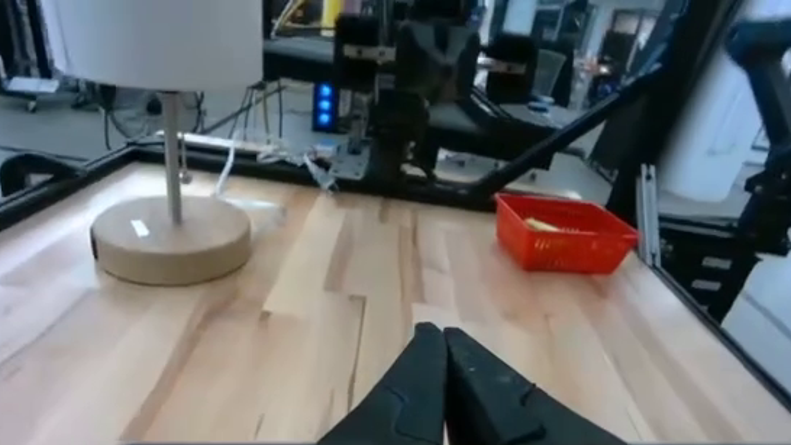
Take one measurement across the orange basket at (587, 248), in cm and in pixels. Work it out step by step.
Real span ≈ 16.3 cm
Edge pixels: (498, 231), (636, 241)
Apparent span = sqrt((636 - 498)^2 + (241 - 231)^2) = 138 px
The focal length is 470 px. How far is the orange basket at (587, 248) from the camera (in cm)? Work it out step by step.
Distance = focal length * real span / apparent span = 470 * 16.3 / 138 = 55.5 cm
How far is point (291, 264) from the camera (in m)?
0.479
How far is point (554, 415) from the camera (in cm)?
6.6
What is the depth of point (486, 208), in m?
0.700
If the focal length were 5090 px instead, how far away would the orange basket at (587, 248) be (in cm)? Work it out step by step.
Distance = focal length * real span / apparent span = 5090 * 16.3 / 138 = 601.2 cm
